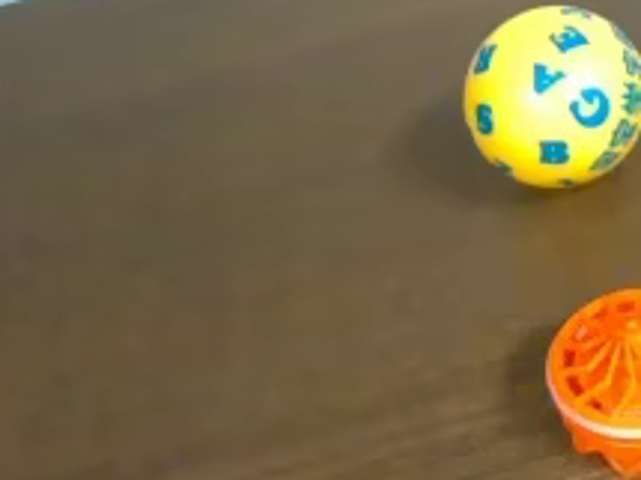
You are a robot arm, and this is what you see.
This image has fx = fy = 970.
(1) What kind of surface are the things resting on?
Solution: A brown, wood-like surface
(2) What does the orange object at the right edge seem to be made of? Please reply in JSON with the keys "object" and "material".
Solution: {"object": "orange object", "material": "plastic"}
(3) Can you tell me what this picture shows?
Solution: A yellow ball printed with blue letters and a round, ribbed orange object, partly cut off at the right edge, sit on a brown surface.
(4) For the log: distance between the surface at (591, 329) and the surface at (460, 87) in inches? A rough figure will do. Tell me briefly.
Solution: It's about 7 inches.
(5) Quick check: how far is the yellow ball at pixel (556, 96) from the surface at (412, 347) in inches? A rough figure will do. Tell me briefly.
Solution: I'd say 4 inches.
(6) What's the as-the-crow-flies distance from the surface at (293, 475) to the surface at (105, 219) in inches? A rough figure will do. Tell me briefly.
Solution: Around 7 inches.
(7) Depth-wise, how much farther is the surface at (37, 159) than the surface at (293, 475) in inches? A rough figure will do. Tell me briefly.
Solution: by 8 inches
